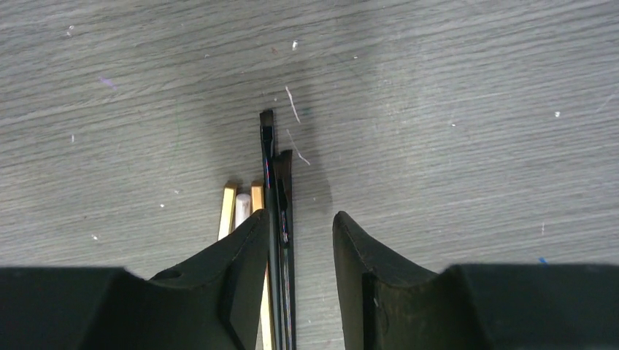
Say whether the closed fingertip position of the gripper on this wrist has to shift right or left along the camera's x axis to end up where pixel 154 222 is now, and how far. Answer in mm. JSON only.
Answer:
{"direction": "left", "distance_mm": 77}

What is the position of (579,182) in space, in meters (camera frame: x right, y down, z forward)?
(0.138, 0.002, 0.158)

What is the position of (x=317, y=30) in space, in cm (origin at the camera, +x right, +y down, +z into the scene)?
(0.5, -6.2, 13.1)

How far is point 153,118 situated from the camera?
0.475 ft

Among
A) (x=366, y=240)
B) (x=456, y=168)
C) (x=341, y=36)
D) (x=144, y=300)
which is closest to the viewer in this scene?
(x=144, y=300)

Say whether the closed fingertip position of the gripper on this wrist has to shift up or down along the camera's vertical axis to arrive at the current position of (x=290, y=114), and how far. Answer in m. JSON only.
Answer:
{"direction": "up", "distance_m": 0.048}

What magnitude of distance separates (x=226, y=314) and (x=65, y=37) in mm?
138

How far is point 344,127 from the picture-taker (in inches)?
5.77

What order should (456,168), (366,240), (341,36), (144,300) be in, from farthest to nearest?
(456,168)
(341,36)
(366,240)
(144,300)

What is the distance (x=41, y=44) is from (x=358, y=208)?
159 millimetres

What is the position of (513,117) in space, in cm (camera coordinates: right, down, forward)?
(9.6, -2.8, 14.5)

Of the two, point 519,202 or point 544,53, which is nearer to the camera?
point 544,53

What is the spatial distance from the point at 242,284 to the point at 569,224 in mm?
178

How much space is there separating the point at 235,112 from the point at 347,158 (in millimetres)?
57

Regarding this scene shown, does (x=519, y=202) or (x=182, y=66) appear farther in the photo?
(x=519, y=202)

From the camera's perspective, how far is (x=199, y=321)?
56mm

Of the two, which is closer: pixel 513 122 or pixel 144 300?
pixel 144 300

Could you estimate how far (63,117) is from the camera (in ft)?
0.47

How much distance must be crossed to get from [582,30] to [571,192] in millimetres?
77

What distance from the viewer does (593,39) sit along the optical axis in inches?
5.19

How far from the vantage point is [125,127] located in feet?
0.48

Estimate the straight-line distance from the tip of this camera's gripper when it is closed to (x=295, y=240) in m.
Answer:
0.03

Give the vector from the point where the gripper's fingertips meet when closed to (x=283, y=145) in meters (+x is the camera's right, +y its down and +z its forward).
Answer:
(-0.007, -0.034, 0.001)

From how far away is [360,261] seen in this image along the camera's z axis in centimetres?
8.4

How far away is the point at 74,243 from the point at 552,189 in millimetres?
255

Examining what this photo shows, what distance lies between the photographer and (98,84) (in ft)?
0.46

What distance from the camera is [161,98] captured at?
14.1cm
